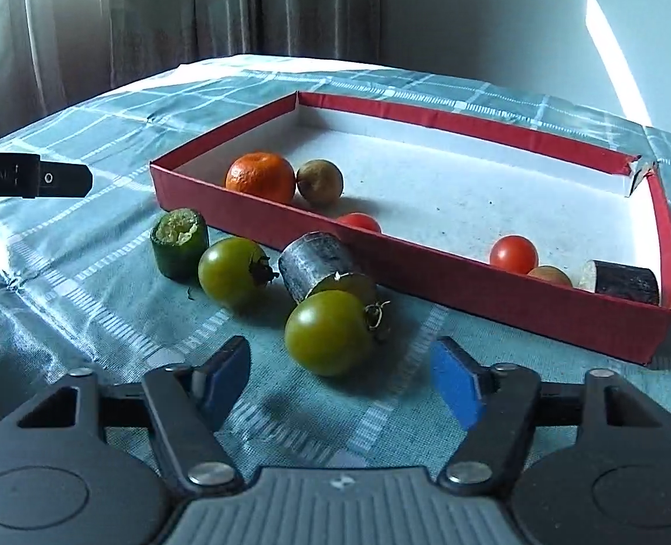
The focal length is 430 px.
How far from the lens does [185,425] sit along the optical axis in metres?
0.07

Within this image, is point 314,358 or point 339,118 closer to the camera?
point 314,358

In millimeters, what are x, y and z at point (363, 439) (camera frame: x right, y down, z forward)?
(10, 62, 154)

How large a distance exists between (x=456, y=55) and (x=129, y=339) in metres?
1.23

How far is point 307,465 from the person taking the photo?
0.14 metres

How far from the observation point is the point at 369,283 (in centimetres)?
18.6

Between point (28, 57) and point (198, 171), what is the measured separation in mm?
755

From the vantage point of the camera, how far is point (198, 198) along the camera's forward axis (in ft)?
0.83

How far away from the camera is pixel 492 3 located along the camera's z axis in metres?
0.96

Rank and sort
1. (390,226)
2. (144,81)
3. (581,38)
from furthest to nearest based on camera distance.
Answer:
(581,38) → (144,81) → (390,226)

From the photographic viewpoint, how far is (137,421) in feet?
0.28

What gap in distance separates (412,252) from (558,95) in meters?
1.04

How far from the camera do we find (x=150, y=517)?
0.155ft

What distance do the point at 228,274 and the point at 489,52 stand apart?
115.0 cm

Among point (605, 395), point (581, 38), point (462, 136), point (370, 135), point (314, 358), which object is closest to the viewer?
point (605, 395)

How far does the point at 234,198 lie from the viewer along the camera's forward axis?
235 mm

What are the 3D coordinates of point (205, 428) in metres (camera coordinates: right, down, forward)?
(-0.022, 0.027, 0.071)

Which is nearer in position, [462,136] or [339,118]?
[462,136]

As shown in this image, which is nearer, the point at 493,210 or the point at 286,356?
the point at 286,356

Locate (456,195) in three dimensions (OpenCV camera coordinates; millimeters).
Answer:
(84, -53, 295)

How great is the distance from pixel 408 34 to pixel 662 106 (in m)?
0.78

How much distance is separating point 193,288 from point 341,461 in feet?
0.40

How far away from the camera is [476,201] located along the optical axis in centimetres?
28.9
